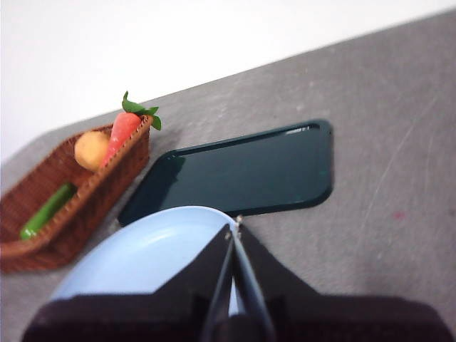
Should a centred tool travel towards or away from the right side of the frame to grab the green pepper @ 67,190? away from
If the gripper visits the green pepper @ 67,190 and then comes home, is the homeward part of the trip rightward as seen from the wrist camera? yes
